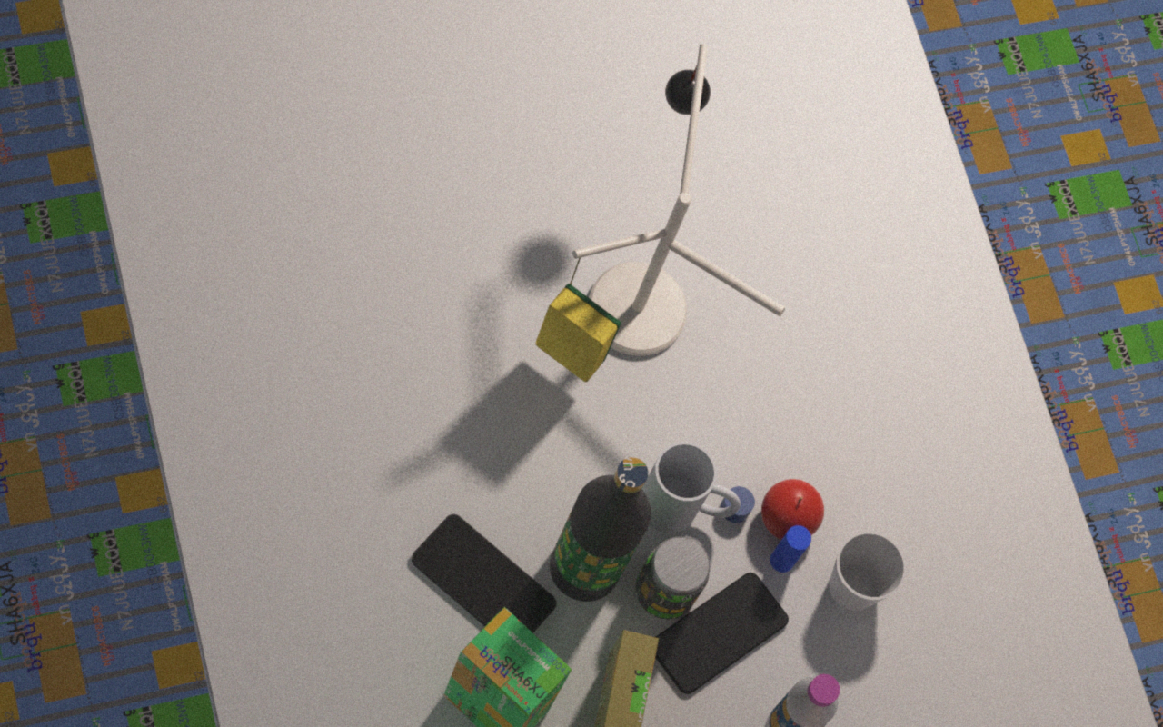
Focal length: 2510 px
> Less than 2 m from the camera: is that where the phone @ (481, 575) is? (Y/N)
N.
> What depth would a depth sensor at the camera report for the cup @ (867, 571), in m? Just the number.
2.70
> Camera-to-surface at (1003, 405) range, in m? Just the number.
2.80
